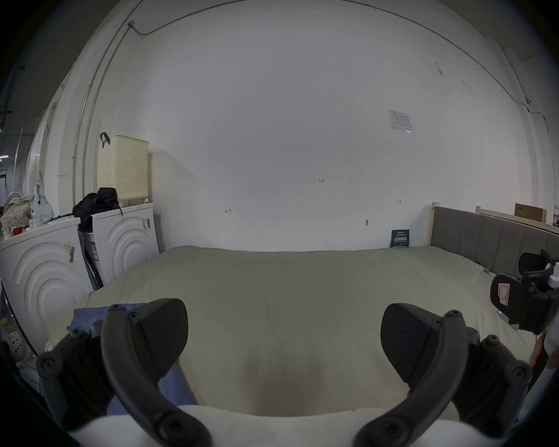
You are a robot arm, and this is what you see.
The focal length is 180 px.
Are the camera and pixel (335, 121) separated by more than 210 cm? no
From where this photo was taken, how far away is pixel (403, 191), in cm? 106.7 cm
Measured from the camera, is pixel (272, 287) farther than pixel (263, 135)? no
How far into the scene is pixel (198, 284), counting from the camera, in cm? 67.7 cm
